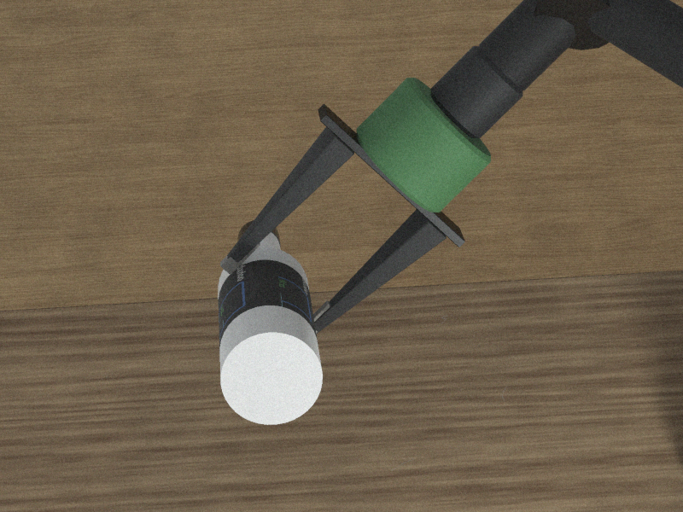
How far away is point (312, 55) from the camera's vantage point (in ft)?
7.02

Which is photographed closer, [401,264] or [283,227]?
[401,264]

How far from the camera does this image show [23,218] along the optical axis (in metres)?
2.02

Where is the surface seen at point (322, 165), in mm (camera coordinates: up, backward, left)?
(56, -1059, 12)

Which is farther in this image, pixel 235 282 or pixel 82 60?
pixel 82 60

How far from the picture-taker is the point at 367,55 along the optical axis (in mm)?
2139

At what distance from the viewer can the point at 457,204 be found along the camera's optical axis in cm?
202.2

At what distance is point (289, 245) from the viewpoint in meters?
2.00

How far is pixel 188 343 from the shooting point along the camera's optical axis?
1.22 meters

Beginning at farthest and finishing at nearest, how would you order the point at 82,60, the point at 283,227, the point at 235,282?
1. the point at 82,60
2. the point at 283,227
3. the point at 235,282

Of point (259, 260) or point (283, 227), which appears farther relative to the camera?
point (283, 227)

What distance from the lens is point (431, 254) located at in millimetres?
1987

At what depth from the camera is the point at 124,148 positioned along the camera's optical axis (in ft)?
6.79

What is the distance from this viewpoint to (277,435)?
46.63 inches

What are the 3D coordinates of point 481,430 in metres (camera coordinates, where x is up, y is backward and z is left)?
(-0.122, -1.185, -0.097)

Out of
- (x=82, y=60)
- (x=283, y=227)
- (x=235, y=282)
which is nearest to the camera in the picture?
(x=235, y=282)

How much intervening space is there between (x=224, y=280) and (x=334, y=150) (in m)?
0.12

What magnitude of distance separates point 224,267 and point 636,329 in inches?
12.60

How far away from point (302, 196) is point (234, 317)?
9.4 centimetres

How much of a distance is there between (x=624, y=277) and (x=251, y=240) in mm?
313

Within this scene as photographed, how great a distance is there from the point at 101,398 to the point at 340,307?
206mm

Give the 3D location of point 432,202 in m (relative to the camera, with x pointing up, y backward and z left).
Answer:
(0.033, -1.056, -0.056)

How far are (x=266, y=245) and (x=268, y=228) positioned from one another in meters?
0.08
